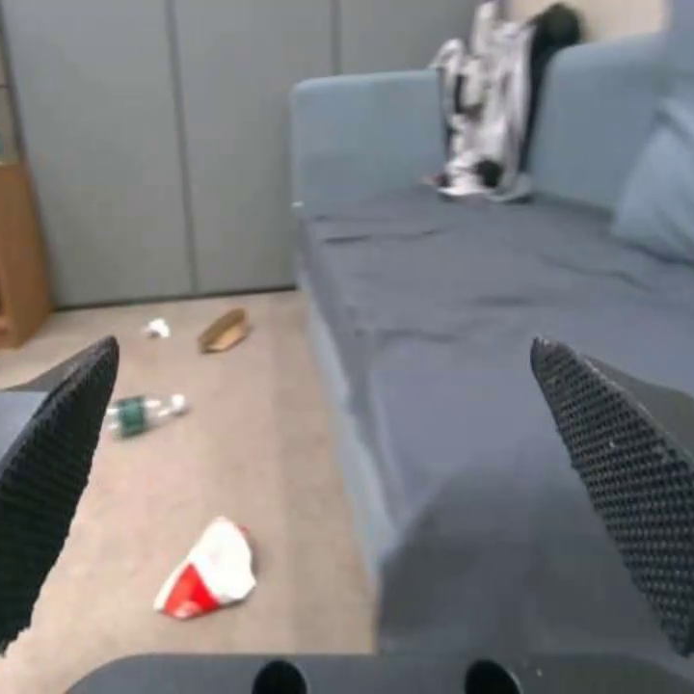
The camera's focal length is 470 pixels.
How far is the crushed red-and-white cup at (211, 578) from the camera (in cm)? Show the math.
True size ≈ 9.4 cm
Opposite edges: (185, 558), (240, 601)
Size in the image = √((240 − 185)² + (601 − 558)²) = 70 px
Depth = focal length × true size ÷ size in the image = 470 × 9.4 ÷ 70 = 63.1 cm
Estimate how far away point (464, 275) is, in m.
0.76
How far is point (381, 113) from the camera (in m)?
1.50
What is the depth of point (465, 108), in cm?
140.9
